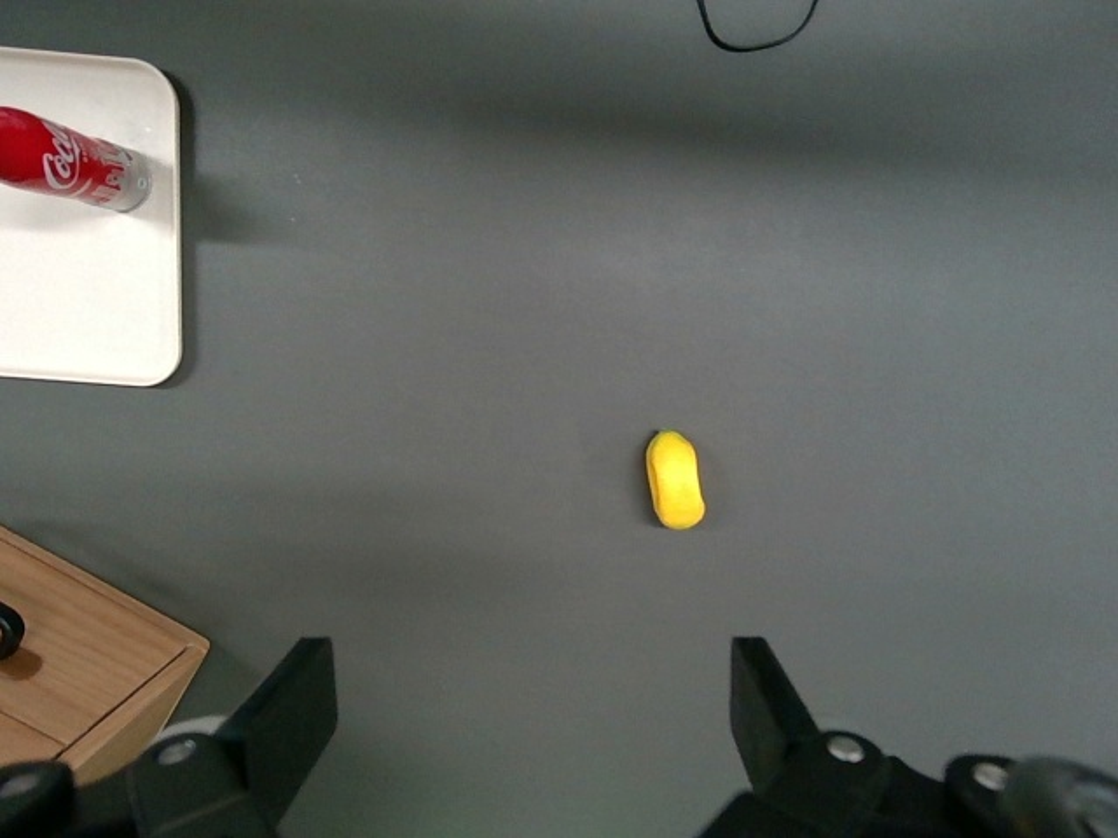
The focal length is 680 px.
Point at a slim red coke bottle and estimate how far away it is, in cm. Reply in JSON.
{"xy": [48, 157], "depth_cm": 46.2}
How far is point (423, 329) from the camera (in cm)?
59.3
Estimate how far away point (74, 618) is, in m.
0.565
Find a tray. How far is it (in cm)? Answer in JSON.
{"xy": [91, 274], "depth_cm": 57.5}
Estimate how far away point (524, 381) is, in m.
0.602
